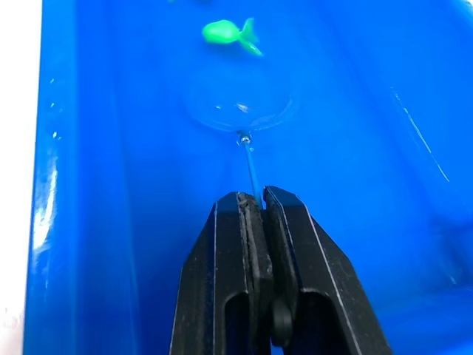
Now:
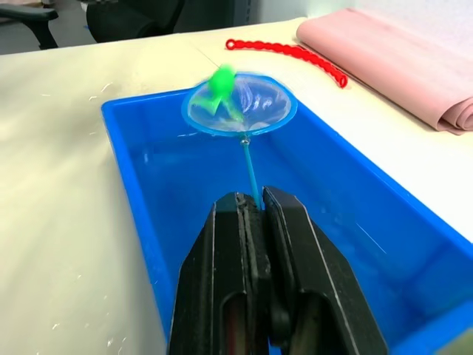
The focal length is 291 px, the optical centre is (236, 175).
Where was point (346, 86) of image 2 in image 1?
out of view
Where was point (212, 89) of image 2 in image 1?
moved
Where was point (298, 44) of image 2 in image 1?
out of view
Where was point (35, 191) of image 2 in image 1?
out of view
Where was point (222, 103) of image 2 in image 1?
moved
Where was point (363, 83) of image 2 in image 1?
out of view
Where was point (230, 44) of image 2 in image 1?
out of view
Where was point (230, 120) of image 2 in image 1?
moved
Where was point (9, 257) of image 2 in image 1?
out of view
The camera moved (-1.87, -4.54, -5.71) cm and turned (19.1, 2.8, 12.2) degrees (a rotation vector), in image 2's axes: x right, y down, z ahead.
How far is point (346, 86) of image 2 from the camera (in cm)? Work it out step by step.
In image 1: out of view, so can't triangulate
Estimated depth ≈ 50.0 cm
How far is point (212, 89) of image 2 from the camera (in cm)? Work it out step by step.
In image 1: it moved, so can't triangulate
Estimated depth ≈ 19.1 cm
